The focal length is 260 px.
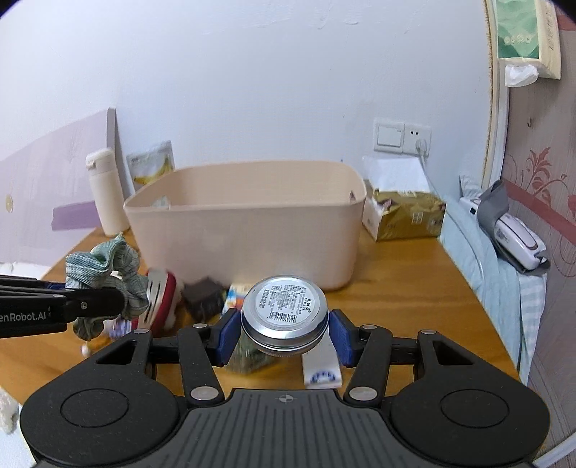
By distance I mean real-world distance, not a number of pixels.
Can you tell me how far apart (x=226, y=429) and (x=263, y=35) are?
0.795m

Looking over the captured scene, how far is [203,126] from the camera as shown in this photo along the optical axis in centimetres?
69.1

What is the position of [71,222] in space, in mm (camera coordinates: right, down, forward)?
(-780, -115, 752)

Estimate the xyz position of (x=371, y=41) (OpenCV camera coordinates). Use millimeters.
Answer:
(234, -568, 528)

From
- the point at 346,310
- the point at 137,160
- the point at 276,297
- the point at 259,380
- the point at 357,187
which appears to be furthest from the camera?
the point at 137,160

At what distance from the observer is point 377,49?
537 millimetres

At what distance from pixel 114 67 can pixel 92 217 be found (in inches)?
20.23

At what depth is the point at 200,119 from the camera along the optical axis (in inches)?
26.74

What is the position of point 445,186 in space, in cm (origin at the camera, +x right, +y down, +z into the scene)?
(50.8, -21.1, 72.3)

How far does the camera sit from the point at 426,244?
0.416 metres

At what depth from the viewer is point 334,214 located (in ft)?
0.844

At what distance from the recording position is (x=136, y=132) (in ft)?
2.294

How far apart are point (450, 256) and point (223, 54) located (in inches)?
28.78

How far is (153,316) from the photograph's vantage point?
24.8cm

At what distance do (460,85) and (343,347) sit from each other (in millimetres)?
852

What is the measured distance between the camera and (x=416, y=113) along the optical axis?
0.620 metres

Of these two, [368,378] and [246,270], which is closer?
[368,378]

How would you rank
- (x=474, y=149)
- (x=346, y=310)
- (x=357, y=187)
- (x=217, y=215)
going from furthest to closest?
(x=474, y=149), (x=357, y=187), (x=346, y=310), (x=217, y=215)

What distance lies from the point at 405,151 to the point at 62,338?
87.1 centimetres

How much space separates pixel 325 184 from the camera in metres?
0.435

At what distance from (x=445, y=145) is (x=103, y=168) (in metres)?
0.882

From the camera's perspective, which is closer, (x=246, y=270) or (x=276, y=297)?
(x=276, y=297)

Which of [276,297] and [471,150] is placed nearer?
[276,297]
